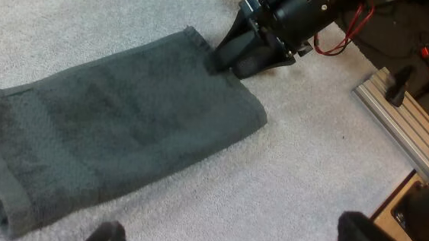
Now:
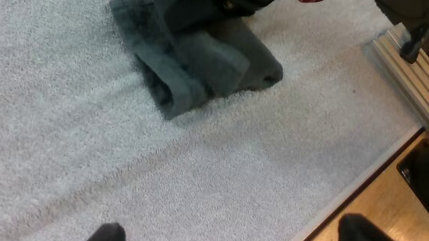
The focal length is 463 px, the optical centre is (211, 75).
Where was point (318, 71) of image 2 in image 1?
[307, 118]
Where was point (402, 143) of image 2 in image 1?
[395, 187]
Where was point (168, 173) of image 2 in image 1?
[160, 232]
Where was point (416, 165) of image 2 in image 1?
[410, 208]
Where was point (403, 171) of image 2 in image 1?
[397, 216]
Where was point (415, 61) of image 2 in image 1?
[401, 104]
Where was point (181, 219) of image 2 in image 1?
out of view
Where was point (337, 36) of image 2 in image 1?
[323, 83]
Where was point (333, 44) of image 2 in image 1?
[319, 91]
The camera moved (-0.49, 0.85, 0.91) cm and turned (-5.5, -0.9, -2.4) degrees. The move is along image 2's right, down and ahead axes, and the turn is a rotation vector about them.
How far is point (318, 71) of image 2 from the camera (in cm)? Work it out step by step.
In image 1: (307, 118)
Lens distortion: small
Corrected for the turn = (307, 118) rotated by (5.5, 0.9, 2.4) degrees = (313, 78)
Parallax in y = 78 - 71 = 7 px, too small to triangulate
Estimated depth ≈ 54.5 cm
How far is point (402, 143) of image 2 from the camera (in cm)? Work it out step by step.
In image 1: (395, 187)
Lens distortion: small
Corrected for the turn = (395, 187) rotated by (5.5, 0.9, 2.4) degrees = (396, 149)
Parallax in x = 396 - 402 = -6 px, too small to triangulate
Estimated depth ≈ 55.9 cm
